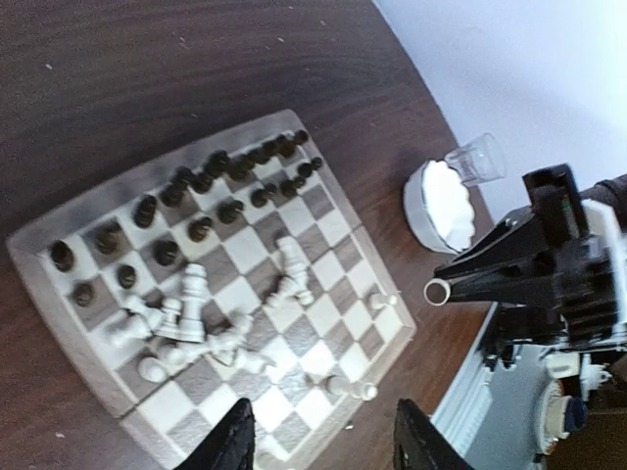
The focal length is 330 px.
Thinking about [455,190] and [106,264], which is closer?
[106,264]

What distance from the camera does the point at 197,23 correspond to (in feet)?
0.981

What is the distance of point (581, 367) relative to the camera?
40.11 inches

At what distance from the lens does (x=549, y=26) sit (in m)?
0.417

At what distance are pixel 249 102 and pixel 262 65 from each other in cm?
6.3

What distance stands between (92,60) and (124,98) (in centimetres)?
5.7

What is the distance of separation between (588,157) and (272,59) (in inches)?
23.21

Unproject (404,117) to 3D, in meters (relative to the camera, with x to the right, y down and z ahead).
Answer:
(0.133, -0.206, 0.500)

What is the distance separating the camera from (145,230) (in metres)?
0.215

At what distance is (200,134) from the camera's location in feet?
0.925

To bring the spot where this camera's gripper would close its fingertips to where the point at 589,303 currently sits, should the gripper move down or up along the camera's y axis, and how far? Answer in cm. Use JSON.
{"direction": "up", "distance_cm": 3.2}

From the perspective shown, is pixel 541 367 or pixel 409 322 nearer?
pixel 409 322

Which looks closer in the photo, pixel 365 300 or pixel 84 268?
pixel 84 268

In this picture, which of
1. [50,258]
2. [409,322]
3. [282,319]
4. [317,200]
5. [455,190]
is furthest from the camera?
[455,190]

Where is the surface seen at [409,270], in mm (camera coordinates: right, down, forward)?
(115, 34, 422)

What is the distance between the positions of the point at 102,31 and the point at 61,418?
0.344 metres

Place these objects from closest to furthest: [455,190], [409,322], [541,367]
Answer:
[409,322], [455,190], [541,367]

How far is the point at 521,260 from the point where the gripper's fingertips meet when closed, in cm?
14.6

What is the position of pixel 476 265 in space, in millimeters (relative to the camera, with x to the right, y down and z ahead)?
(94, 13, 187)

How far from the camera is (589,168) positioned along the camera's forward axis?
488 mm

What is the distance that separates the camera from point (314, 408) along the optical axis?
0.880ft

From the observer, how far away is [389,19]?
604mm

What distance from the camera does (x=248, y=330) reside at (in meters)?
0.247

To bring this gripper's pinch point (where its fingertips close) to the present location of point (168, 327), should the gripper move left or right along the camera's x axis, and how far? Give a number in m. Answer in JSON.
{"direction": "left", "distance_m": 0.104}

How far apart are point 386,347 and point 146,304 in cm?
24.0

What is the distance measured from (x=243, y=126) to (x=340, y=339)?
0.712ft

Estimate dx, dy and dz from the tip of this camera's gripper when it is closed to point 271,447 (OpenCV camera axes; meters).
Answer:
(-0.043, 0.115, 0.142)
